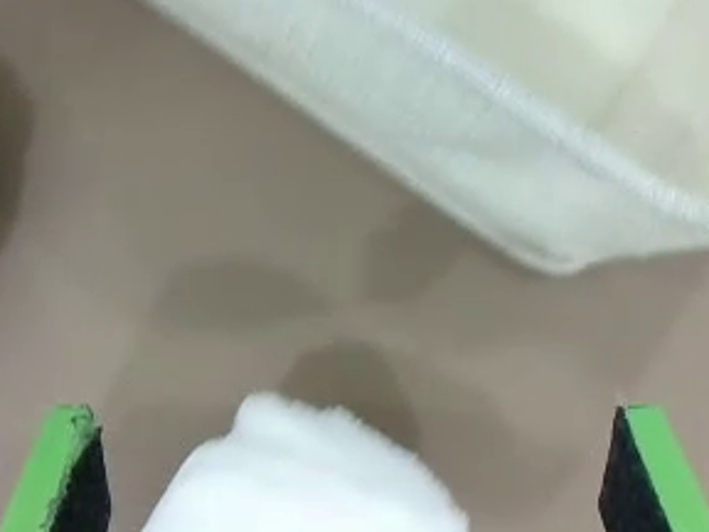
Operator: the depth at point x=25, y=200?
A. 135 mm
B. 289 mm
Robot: B
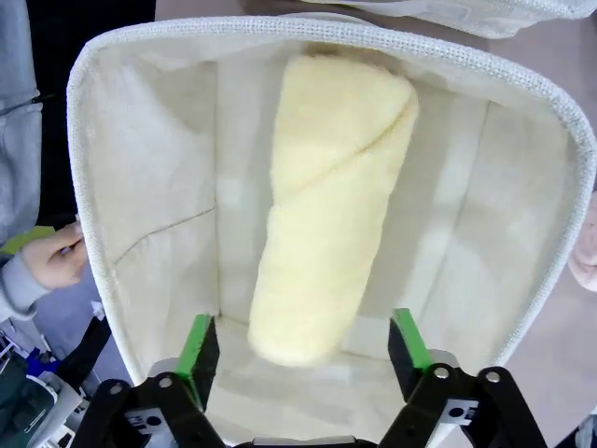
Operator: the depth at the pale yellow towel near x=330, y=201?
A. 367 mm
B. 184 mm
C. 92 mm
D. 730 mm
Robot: B
